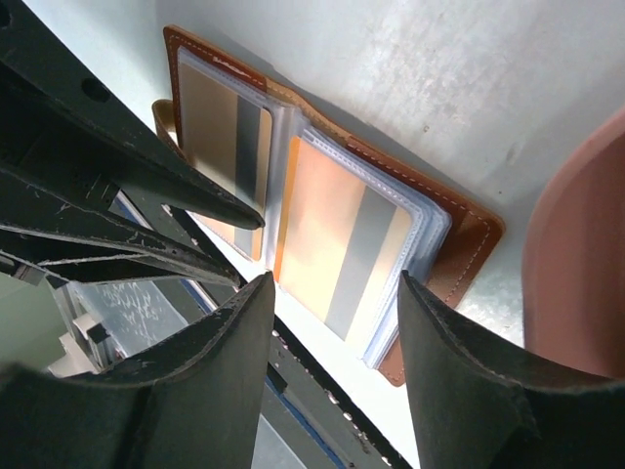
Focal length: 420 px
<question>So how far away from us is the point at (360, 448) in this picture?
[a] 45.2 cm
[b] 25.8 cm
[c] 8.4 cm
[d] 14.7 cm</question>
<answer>[b]</answer>
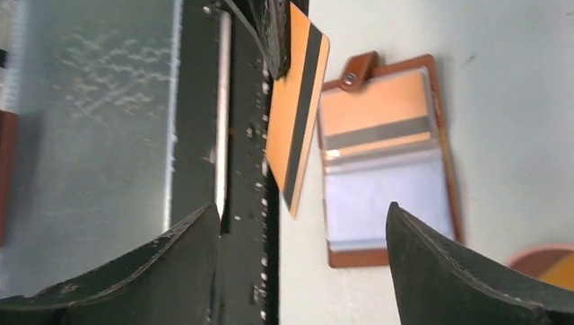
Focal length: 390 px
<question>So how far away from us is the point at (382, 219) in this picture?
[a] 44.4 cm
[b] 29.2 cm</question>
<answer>[b]</answer>
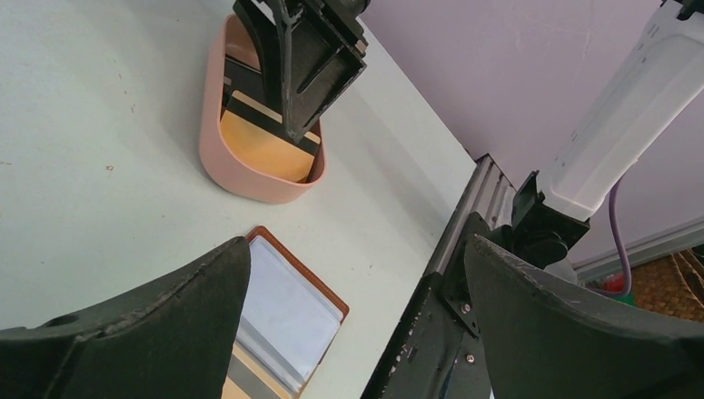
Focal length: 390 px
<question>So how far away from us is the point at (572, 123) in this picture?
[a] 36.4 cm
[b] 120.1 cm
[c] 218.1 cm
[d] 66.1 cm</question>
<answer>[d]</answer>
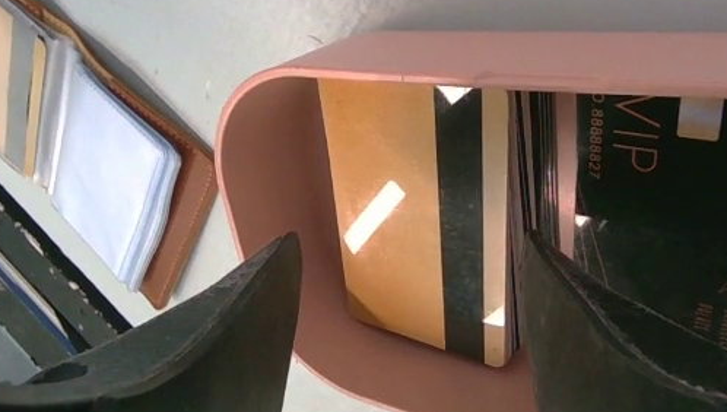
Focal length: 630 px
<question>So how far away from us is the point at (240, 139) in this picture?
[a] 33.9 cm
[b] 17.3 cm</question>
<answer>[b]</answer>
